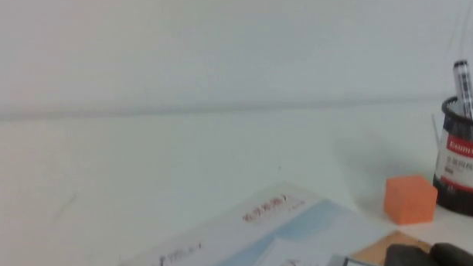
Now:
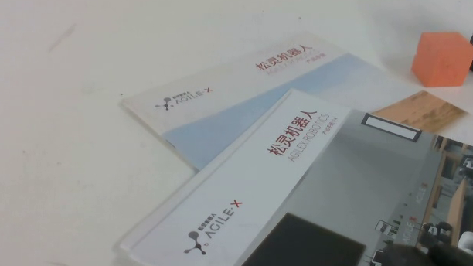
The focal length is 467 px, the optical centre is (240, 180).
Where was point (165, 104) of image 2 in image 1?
[161, 264]
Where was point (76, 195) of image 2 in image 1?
out of view
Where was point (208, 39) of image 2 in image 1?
[198, 196]
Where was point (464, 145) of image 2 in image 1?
out of view
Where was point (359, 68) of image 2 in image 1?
[336, 212]
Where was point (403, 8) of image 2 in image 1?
[371, 150]
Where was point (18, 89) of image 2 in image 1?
[25, 262]
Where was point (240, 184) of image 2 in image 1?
out of view
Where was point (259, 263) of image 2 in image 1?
out of view
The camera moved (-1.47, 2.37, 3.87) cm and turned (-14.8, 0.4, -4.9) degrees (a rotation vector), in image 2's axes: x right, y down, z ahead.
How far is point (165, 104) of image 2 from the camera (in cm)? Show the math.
Match in image 1: (161, 264)
Lens distortion: small
Without the rotation = (161, 264) rotated by (14.8, -0.4, 4.9) degrees = (157, 135)
Disparity in y = 135 − 104 = 31 px
Pixels from centre = 135 − 180 = -45 px
Depth = (focal length × move down − pixels from centre × move ahead) ÷ disparity = (467 × 2.37 − (-45) × 3.87) ÷ 31 = (1106.79 − (-174.15)) ÷ 31 = 1280.94 ÷ 31 = 41.3 cm
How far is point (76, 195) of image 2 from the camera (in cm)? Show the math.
Match in image 1: out of view, so can't triangulate
Depth ≈ 32.0 cm
